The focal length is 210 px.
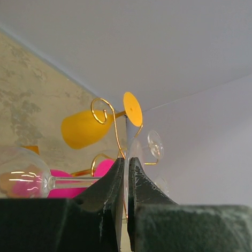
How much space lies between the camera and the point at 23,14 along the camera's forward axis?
61.1 centimetres

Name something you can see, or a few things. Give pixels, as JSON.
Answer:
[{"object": "stem", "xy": [75, 181]}]

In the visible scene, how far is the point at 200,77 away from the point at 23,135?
2.376 ft

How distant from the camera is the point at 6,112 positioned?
0.566m

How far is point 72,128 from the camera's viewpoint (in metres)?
0.457

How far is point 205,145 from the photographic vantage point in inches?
35.13

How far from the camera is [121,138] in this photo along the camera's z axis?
103.3 cm

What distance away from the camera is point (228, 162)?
0.820 meters

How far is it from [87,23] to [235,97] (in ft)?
2.225

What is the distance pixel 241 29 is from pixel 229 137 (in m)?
0.417

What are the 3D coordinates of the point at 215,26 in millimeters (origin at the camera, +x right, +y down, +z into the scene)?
(296, -327, 663)

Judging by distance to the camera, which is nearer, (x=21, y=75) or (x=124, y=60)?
(x=21, y=75)

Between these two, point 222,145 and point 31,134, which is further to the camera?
point 222,145

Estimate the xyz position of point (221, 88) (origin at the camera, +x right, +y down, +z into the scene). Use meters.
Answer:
(0.444, -0.171, 0.936)

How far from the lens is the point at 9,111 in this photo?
0.574 metres

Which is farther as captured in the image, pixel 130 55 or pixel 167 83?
pixel 167 83

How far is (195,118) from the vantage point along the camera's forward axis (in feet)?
3.151
